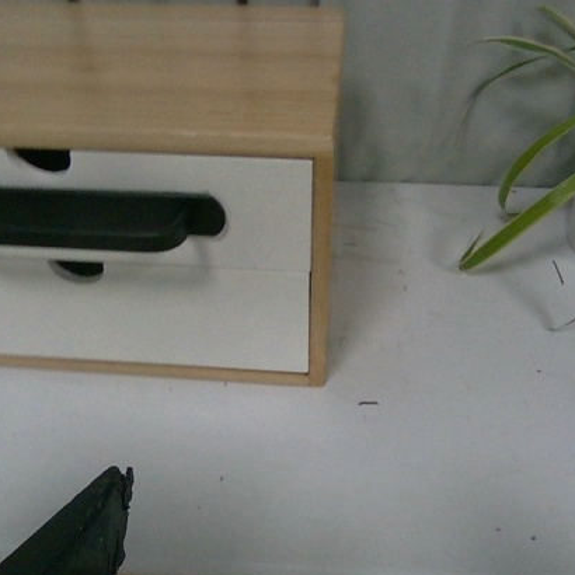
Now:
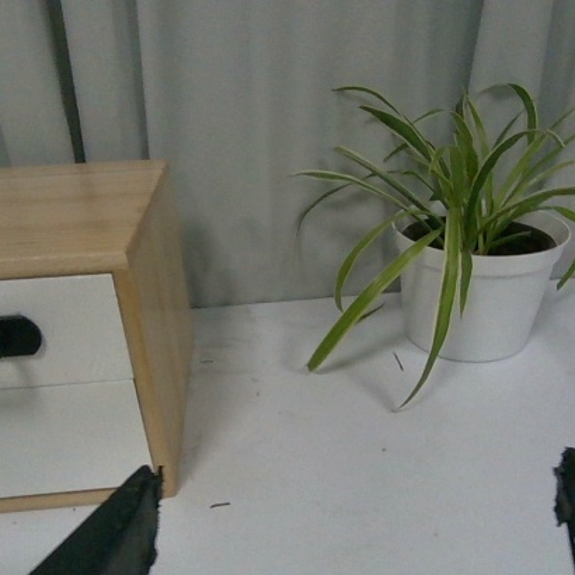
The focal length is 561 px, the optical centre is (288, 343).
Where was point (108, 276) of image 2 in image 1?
[308, 163]
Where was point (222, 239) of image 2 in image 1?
[381, 107]
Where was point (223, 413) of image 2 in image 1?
[369, 304]
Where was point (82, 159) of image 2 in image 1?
[244, 1]
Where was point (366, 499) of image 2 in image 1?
[517, 422]
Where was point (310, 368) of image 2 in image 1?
[462, 267]
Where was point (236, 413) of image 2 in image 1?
[382, 306]
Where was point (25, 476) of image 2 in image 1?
[185, 348]
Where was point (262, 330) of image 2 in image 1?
[410, 215]
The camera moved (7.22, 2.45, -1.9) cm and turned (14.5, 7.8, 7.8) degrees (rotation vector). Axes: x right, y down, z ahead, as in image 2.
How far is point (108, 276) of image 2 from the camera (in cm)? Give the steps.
In image 1: (308, 163)
Lens distortion: small
Without the rotation = (308, 163) rotated by (-14.5, -7.8, -7.8) degrees = (218, 314)
Parallax in x = 218 - 108 = 110 px
Pixels from centre = 218 - 288 = -70 px
Depth = (focal length * move right - pixels from centre * move ahead) / parallax = (561 * 7.22 - (-70) * (-1.9)) / 110 = (4050.42 - 133) / 110 = 3917.42 / 110 = 35.6 cm
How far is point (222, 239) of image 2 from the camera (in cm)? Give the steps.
In image 1: (381, 107)
Lens distortion: small
Without the rotation = (381, 107) rotated by (-14.5, -7.8, -7.8) degrees = (279, 258)
Parallax in x = 279 - 222 = 57 px
Pixels from centre = 279 - 288 = -9 px
Depth = (focal length * move right - pixels from centre * move ahead) / parallax = (561 * 7.22 - (-9) * (-1.9)) / 57 = (4050.42 - 17.1) / 57 = 4033.32 / 57 = 70.8 cm
